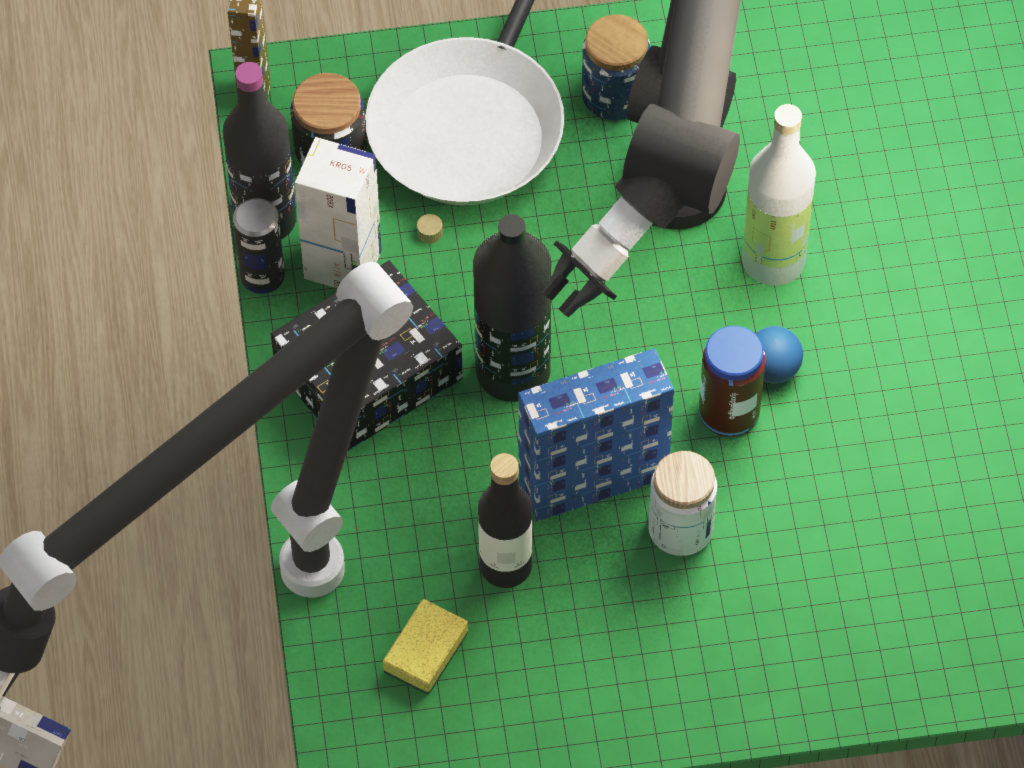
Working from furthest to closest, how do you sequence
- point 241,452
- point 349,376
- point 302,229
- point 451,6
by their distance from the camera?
1. point 451,6
2. point 241,452
3. point 302,229
4. point 349,376

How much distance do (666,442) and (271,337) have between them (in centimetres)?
47.9

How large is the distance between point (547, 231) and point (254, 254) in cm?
36.6

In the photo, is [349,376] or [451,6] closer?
[349,376]

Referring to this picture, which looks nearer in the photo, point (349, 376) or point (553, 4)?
point (349, 376)

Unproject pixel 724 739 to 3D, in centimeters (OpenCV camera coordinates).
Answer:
(23.6, 39.4, 419.3)

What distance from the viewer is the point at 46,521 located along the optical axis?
5.366 metres

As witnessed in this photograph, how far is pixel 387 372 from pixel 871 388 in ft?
1.866

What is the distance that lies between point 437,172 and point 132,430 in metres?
1.033

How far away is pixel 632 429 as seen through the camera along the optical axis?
4.230 meters

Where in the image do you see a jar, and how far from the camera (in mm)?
[327,113], 4498 mm

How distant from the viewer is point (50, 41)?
18.995 feet

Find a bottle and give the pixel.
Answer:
(505,526)

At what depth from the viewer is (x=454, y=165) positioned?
4.577 meters

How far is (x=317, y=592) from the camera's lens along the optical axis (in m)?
4.272

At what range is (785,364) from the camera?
4.376 meters

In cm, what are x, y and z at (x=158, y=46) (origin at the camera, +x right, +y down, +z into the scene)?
(-54.1, -51.6, 578.4)

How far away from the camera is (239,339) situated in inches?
217.23

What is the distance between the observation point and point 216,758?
517.8cm
